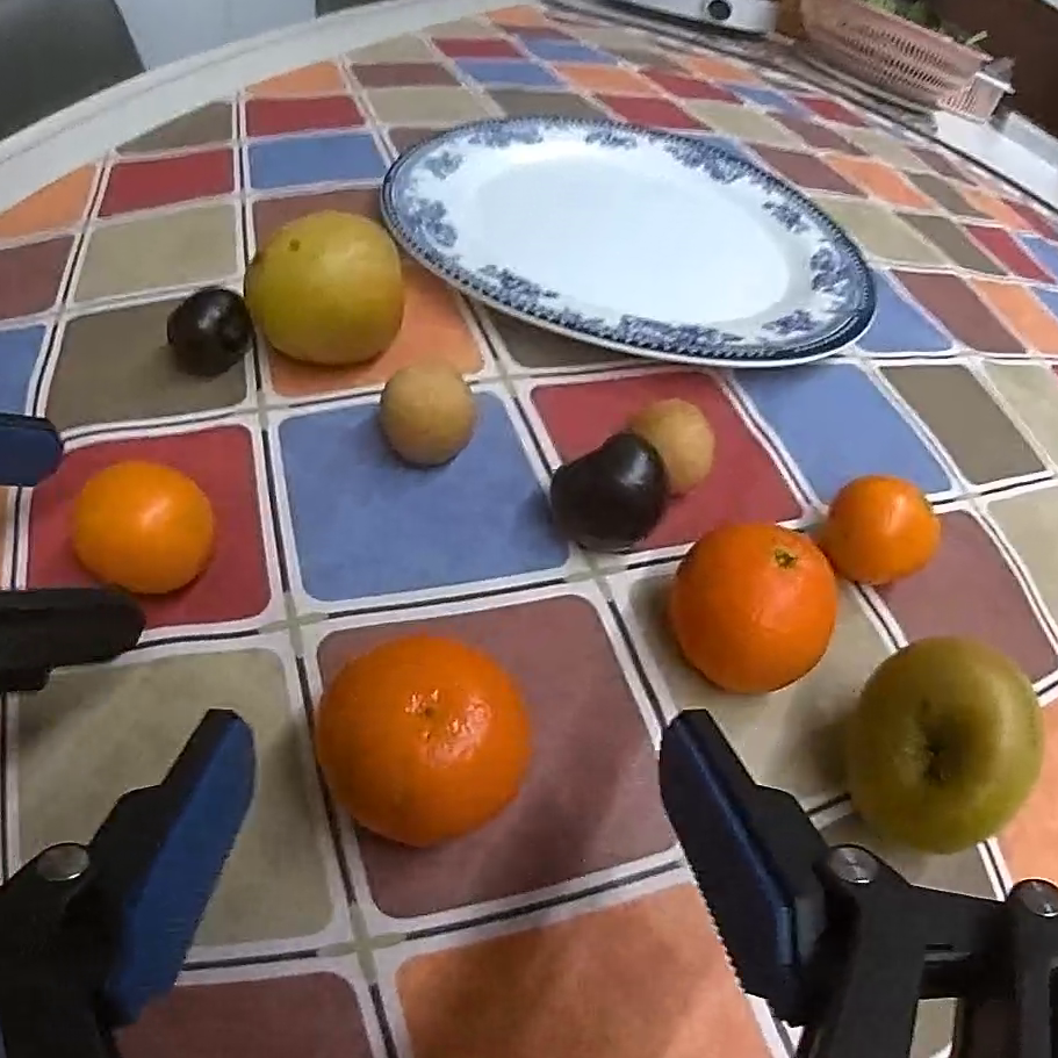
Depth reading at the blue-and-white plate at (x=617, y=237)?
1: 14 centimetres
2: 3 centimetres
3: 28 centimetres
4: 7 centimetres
3
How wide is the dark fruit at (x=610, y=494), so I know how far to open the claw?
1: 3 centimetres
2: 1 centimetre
1
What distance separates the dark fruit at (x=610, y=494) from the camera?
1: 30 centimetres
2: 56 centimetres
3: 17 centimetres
3
